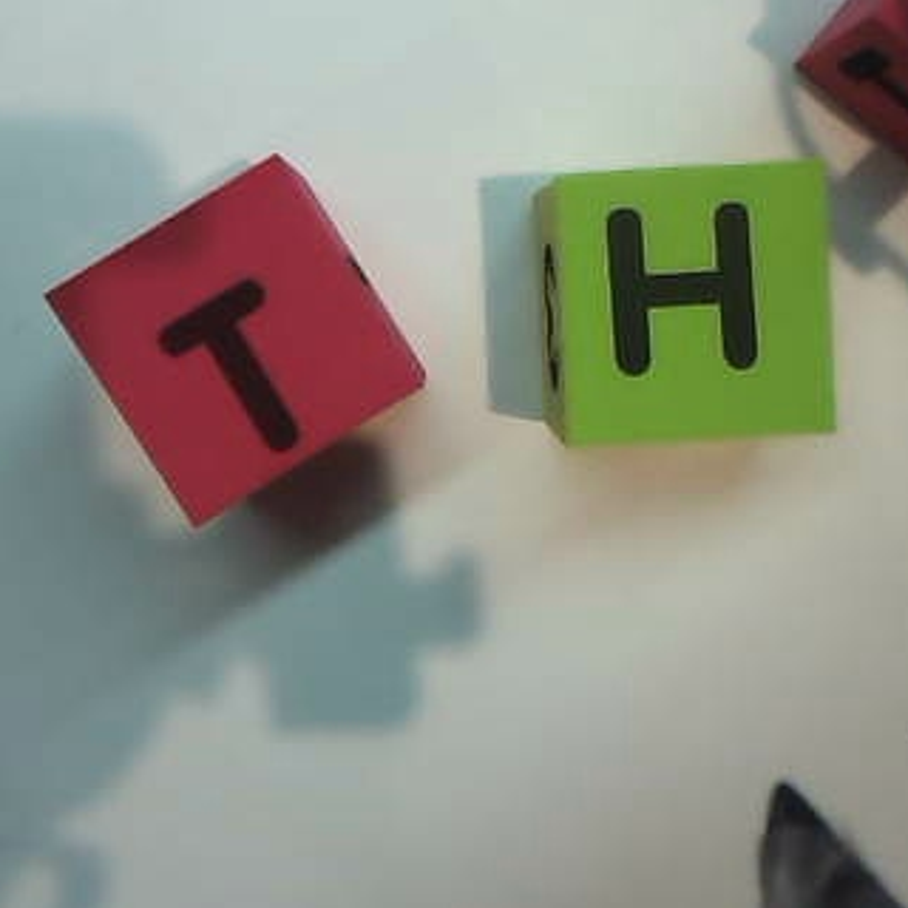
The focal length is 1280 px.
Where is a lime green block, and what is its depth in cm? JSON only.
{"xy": [688, 276], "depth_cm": 23.7}
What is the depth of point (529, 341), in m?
0.286
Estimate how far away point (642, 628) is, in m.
0.287
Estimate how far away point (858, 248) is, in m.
0.289
